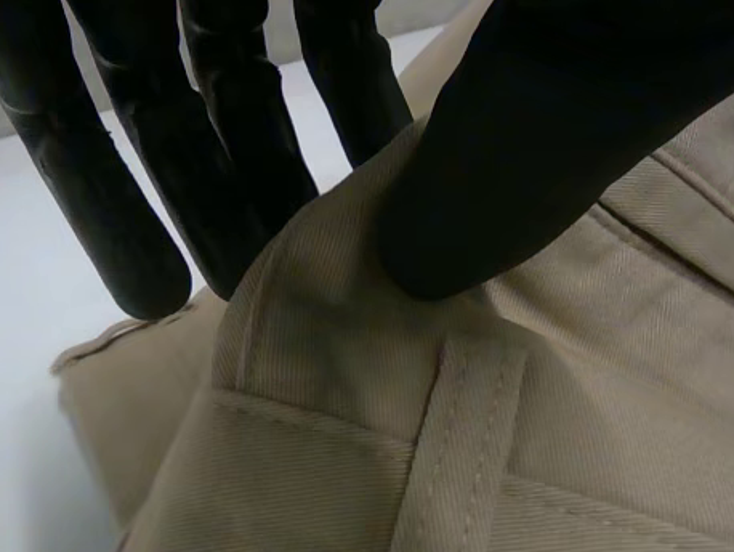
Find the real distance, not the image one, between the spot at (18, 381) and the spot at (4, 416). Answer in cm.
2.1 centimeters
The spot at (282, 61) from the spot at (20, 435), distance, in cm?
62.2 centimeters
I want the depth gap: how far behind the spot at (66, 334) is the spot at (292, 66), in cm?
47.4 centimeters
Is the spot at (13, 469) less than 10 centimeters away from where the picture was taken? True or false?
false
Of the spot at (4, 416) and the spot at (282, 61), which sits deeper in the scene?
the spot at (282, 61)
